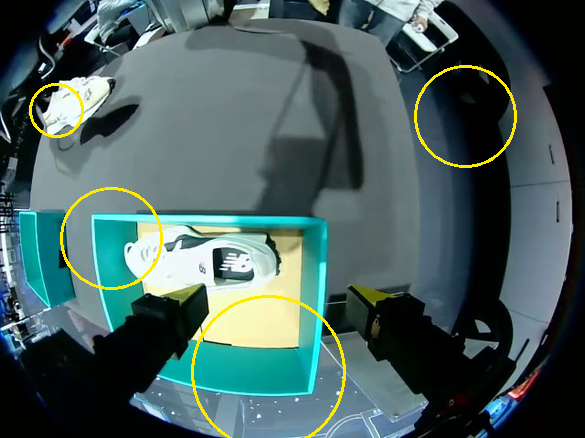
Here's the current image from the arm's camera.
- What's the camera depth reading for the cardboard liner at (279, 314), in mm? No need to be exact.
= 354
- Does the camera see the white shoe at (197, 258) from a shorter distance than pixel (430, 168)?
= yes
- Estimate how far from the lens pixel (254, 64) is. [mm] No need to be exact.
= 352
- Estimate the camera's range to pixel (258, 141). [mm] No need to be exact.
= 356
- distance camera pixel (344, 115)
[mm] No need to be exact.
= 368
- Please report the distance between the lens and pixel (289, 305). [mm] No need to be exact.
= 356
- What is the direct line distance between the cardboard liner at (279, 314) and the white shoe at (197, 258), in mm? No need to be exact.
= 204
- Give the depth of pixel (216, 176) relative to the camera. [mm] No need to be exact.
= 351
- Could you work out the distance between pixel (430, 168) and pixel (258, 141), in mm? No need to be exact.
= 1389
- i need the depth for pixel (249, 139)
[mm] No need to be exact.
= 355
